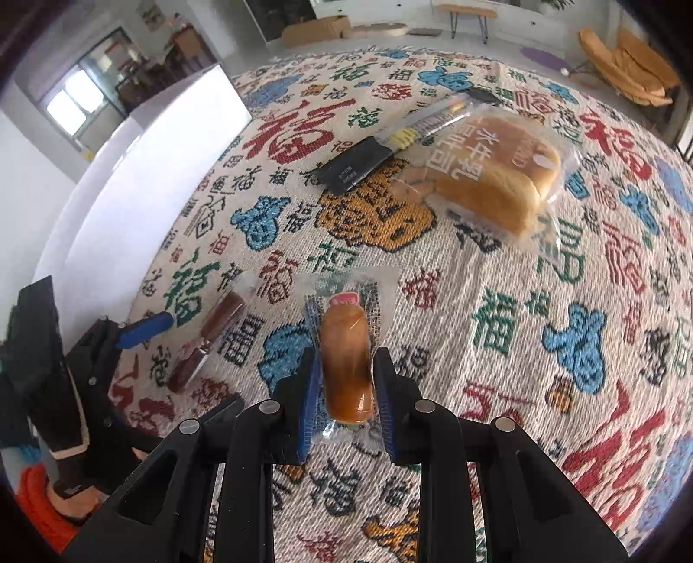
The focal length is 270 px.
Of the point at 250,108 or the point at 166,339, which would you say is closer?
the point at 166,339

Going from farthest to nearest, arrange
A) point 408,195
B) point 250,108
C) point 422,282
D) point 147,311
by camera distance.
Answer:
point 250,108 > point 147,311 > point 408,195 > point 422,282

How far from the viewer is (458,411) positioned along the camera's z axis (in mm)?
123

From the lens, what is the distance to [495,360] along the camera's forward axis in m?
0.13

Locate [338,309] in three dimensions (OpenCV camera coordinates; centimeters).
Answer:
(-0.2, 1.0, 12.2)

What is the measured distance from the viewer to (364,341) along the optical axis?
11.9cm

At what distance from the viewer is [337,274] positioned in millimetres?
175

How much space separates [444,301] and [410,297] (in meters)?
0.02

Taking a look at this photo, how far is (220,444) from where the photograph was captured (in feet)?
0.21

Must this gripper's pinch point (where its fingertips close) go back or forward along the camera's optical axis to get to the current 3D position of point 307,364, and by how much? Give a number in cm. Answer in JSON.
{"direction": "back", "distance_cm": 2.8}

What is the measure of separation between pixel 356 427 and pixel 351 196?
159mm

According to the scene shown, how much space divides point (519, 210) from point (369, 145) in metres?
0.13

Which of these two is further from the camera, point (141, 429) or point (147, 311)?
point (147, 311)

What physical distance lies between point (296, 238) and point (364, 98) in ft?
0.62

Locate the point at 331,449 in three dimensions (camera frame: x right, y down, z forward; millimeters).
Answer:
(-6, 93, 133)

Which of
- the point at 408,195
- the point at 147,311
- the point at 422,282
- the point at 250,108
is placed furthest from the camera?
the point at 250,108

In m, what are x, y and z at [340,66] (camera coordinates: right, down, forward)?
(-0.004, -0.339, 0.309)

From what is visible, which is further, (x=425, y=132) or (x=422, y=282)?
(x=425, y=132)

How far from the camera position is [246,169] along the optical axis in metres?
0.25

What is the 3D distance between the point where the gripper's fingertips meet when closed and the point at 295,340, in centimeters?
4.7

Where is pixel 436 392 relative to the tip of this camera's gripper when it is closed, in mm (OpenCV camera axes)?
(50, 21, 1)

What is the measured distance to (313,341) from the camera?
16.2 centimetres

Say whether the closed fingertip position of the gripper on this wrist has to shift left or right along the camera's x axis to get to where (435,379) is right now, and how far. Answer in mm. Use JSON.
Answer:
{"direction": "right", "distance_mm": 49}

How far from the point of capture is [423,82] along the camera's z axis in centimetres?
24.3

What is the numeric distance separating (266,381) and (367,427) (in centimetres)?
7.0

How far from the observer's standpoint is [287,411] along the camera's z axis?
7.7cm

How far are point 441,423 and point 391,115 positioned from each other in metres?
0.27
